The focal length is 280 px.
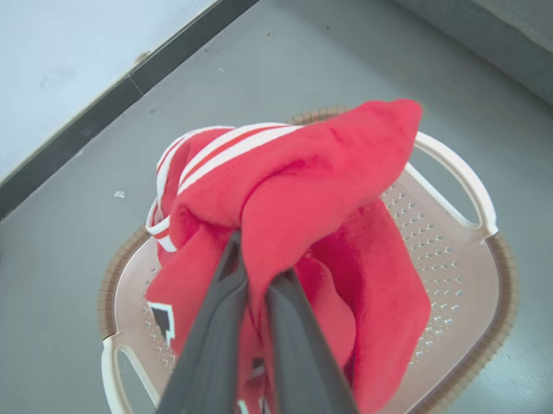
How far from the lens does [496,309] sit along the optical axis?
207 mm

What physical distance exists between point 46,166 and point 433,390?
1.773 ft

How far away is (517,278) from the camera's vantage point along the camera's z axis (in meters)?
0.203

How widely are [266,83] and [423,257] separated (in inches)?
13.17

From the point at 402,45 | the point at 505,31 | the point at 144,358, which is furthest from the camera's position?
the point at 402,45

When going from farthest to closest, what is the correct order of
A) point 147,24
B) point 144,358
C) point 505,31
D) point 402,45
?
1. point 402,45
2. point 147,24
3. point 505,31
4. point 144,358

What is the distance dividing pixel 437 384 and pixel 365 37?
0.475m

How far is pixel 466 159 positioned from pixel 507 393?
0.284m

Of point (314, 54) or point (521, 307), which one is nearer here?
point (521, 307)

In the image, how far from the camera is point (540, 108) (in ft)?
1.348

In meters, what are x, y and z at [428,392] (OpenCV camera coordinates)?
(0.107, 0.131, 0.205)

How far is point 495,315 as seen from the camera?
0.206m

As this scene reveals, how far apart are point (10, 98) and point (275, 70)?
0.361 meters

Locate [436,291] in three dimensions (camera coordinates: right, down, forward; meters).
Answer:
(0.148, 0.079, 0.274)

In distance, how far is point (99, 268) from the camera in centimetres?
38.3

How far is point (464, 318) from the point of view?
230mm

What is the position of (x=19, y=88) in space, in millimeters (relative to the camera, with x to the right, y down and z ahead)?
(-309, -143, 310)

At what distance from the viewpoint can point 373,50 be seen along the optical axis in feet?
1.483

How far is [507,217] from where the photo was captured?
0.376 meters

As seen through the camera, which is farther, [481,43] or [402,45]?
[402,45]

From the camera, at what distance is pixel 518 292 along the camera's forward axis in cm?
20.2

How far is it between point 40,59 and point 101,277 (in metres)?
0.286

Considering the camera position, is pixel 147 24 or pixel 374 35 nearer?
pixel 147 24
